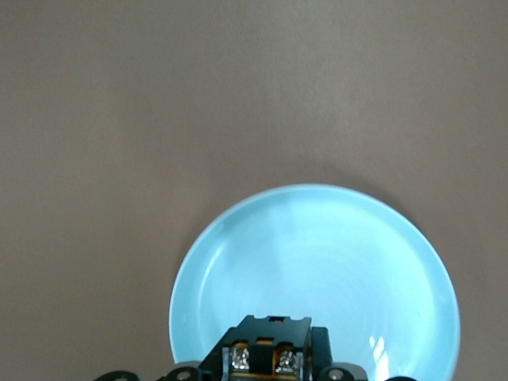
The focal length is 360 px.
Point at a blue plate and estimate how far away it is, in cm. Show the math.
Location: (324, 253)
Edge pixels: (182, 264), (456, 299)
Size in the image = sqrt((456 - 182)**2 + (299 - 264)**2) = 276 px
Real size ~ 17.5 cm
Distance from the camera = focal length * real size / size in the image = 360 * 17.5 / 276 = 22.8 cm
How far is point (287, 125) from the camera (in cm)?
23.6
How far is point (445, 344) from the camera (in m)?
0.231
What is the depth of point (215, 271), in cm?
24.1
